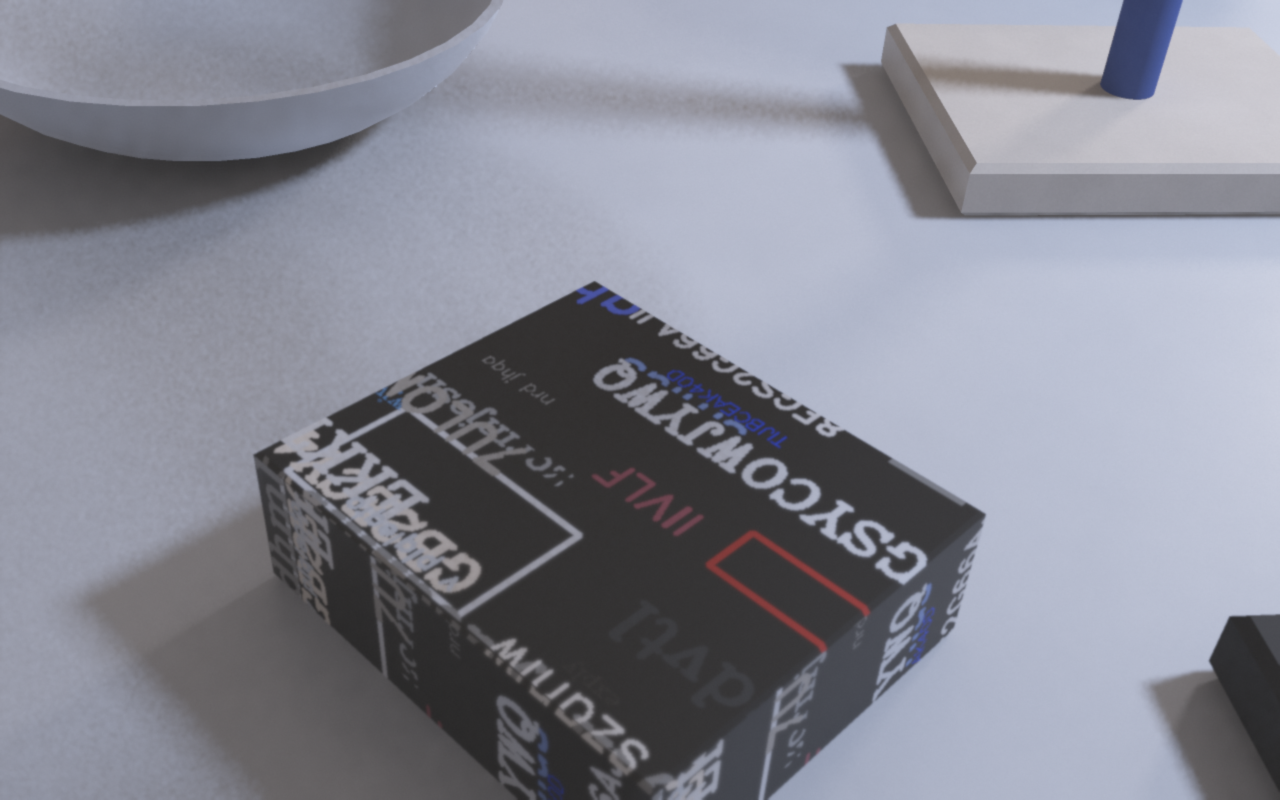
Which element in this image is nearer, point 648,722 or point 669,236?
point 648,722

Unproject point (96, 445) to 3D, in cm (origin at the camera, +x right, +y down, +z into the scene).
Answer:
(-10.4, 0.9, 25.8)

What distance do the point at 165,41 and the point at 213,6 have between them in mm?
22

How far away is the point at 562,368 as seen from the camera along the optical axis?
236 mm

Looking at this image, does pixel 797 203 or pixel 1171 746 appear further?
pixel 797 203

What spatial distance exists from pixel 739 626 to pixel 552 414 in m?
0.05

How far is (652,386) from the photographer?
0.23m

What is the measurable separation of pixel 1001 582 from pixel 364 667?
11.2 cm

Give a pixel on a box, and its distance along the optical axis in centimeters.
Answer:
[616, 557], 20.0 centimeters

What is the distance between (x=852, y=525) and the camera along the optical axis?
0.683 ft

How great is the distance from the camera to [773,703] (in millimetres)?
184

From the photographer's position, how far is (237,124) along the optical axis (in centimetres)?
30.3

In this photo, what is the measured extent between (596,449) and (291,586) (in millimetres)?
58

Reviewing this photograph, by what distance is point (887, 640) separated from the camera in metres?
0.21

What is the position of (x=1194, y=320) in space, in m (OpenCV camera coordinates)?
(0.128, -0.018, 0.309)

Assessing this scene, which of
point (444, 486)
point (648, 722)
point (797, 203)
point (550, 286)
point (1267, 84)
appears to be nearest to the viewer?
point (648, 722)

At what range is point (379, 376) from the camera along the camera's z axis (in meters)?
0.28

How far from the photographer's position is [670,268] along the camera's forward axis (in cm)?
31.6
